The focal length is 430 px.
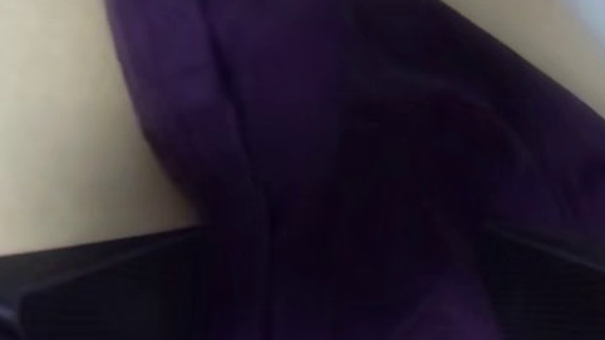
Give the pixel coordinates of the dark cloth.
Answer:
[343, 94]

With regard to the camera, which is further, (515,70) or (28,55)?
(515,70)

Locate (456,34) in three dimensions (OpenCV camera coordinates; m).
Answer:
(0.064, -0.056, 0.166)

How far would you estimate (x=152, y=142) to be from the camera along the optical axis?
0.10 metres

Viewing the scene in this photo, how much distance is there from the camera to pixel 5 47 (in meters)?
0.08

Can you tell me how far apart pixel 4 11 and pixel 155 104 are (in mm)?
47

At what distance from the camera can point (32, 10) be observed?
86mm

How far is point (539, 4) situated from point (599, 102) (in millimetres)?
135

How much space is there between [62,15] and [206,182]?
57mm

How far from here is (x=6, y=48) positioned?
83 mm

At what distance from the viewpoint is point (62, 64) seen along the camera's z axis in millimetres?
92

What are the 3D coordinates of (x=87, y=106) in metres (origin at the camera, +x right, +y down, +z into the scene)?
(-0.053, -0.014, 0.096)

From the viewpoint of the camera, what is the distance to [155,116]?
0.10 metres

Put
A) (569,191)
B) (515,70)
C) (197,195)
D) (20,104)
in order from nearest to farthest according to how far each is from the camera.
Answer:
(20,104)
(197,195)
(515,70)
(569,191)

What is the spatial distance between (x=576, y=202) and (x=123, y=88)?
0.25 metres

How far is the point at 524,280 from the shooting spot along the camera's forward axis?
0.271 ft

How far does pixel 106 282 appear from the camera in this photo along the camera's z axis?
0.203ft

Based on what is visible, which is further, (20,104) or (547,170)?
(547,170)
